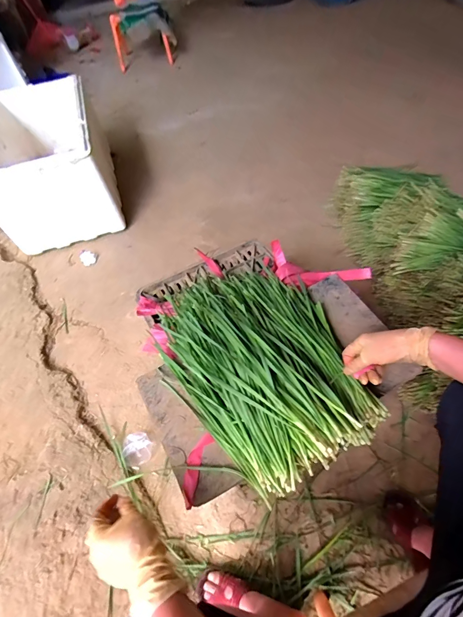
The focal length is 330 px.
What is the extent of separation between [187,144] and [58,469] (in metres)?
1.444

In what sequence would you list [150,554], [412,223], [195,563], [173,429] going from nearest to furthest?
[150,554] → [173,429] → [195,563] → [412,223]

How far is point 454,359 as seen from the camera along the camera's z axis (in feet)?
1.299

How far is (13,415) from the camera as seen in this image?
2.855 feet

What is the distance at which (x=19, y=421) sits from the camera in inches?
33.80

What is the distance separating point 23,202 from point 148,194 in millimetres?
458

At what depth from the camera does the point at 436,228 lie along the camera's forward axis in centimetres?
71.3

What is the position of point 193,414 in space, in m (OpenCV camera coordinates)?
(-0.062, 0.184, 0.558)

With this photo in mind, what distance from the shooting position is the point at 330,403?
435mm

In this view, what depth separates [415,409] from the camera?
0.797 m

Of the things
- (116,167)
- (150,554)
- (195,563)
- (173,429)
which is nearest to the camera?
(150,554)

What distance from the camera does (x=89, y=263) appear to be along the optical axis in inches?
49.02

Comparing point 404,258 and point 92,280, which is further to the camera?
point 92,280

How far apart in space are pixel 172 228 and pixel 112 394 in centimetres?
66.3

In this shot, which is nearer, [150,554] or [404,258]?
[150,554]

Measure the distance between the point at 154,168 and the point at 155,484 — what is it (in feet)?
4.358

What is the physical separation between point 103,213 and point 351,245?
2.827 feet

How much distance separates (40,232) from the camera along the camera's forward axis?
1262mm

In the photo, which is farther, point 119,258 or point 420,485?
point 119,258

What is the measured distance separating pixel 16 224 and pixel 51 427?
0.732 meters

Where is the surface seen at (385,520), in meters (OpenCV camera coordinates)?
(0.333, 0.459, 0.644)

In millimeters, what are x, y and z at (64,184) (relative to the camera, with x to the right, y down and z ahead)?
(-523, -382, 1157)

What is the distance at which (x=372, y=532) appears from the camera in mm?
640
